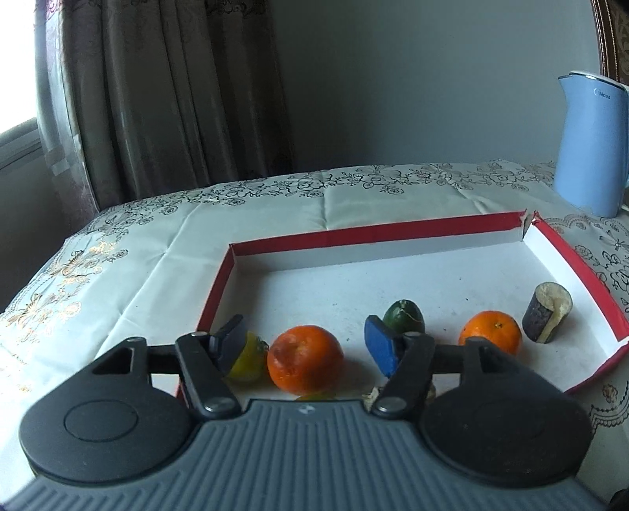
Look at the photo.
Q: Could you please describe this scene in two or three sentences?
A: A dark gripper with two blue-tipped fingers reaches towards a shallow white box with a red rim, which holds several fruits or vegetables, including orange, dark green and yellowish ones, and a cut piece with a dark rind. The box rests on a table covered with a pale, patterned cloth. Behind it are a grey curtain beside a bright window, a plain wall and a light blue jug-like container.
Q: Is the surface at (162, 426) further back in the scene than the dark green fruit at pixel (405, 317)? Return a boolean.
A: False
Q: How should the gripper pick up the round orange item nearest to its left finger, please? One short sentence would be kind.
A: Please close the fingers gently around its sides, so that it is not bruised and does not roll away.
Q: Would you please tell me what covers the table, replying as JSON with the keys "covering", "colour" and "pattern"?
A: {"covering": "tablecloth", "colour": "pale, off-white", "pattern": "floral, scrolling border"}
Q: How far away from the viewer does the orange at pixel (306, 360) sit?
A: 15.3 centimeters
Q: How far away does the surface at (536, 184) sit from the point where this was shot?
A: 39.5 centimeters
